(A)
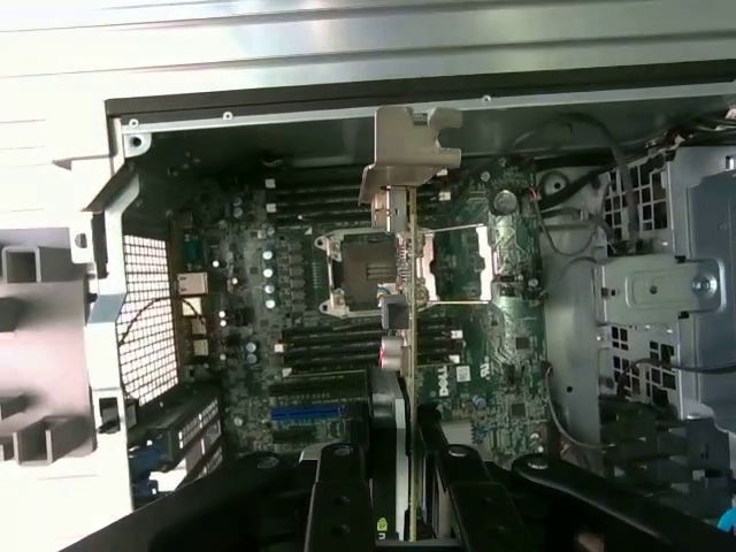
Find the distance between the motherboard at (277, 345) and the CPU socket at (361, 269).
3.7 inches
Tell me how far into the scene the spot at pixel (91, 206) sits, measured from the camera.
9.6 inches
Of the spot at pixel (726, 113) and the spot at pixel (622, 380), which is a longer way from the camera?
the spot at pixel (622, 380)
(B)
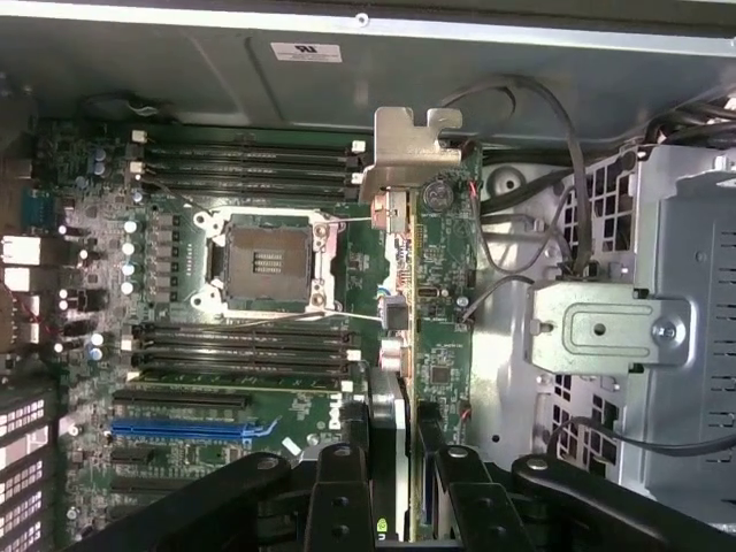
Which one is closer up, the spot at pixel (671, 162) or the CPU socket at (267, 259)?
the spot at pixel (671, 162)
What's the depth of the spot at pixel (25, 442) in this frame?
11.2 inches
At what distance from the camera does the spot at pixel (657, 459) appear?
9.3 inches
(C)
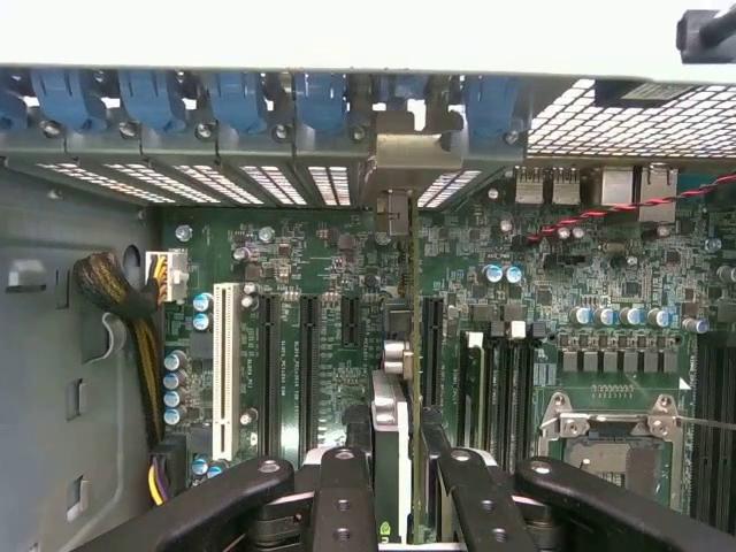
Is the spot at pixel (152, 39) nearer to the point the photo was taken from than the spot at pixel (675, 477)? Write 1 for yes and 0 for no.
1
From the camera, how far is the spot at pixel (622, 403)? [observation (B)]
9.5 inches
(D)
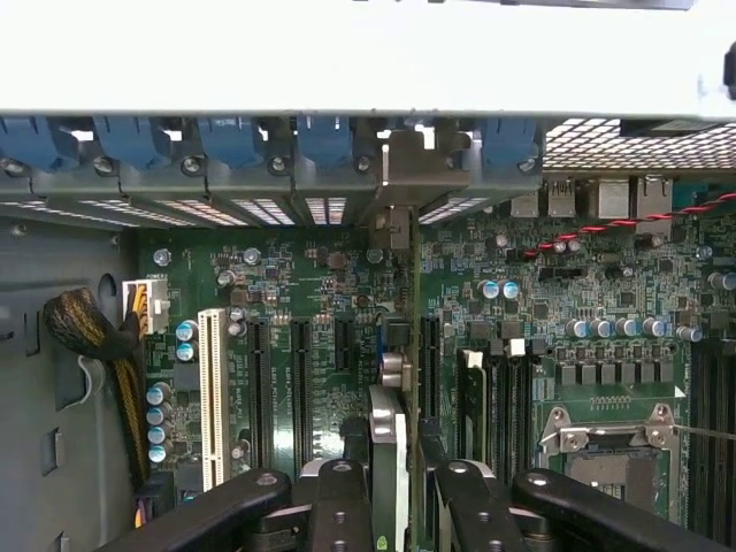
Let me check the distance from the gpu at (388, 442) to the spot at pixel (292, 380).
3.5 inches
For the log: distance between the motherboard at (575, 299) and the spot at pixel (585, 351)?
1.1 inches
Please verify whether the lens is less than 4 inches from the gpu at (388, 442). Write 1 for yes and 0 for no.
0
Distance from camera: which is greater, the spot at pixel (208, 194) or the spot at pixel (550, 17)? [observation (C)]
the spot at pixel (208, 194)
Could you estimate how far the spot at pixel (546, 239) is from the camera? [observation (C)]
9.0 inches
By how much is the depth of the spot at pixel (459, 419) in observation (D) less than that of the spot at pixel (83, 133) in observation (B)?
3.2 inches
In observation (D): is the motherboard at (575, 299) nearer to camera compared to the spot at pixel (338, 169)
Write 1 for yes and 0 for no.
0
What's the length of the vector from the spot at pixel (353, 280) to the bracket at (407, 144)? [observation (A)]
10.4 inches
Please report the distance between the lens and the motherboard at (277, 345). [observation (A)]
14.7 inches
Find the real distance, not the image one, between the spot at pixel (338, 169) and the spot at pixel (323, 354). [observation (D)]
5.1 inches
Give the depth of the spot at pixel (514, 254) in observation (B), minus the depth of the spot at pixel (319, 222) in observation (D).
5.3 inches
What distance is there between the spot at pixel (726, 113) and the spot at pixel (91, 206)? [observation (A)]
16.0 inches
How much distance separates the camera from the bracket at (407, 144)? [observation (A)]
5.0 inches
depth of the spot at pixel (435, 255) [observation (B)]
12.3 inches
